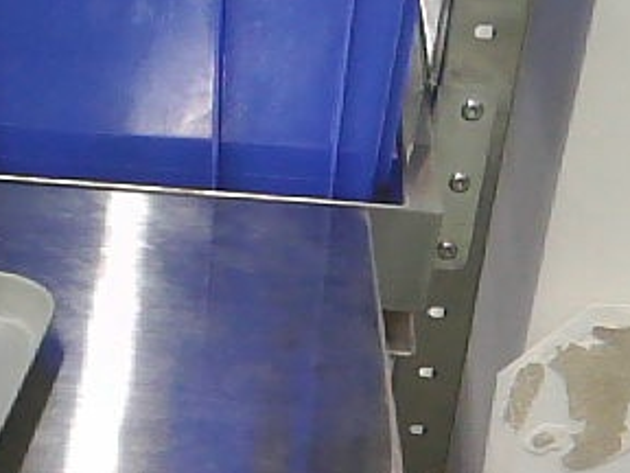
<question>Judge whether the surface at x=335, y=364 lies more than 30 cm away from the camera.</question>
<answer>Yep.</answer>
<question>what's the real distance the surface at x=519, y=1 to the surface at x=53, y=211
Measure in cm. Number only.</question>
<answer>31.8</answer>
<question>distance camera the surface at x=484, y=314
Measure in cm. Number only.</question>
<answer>87.7</answer>
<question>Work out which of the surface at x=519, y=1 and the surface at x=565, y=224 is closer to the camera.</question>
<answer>surface at x=519, y=1</answer>
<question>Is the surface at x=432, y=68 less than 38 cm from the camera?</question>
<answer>Nope.</answer>
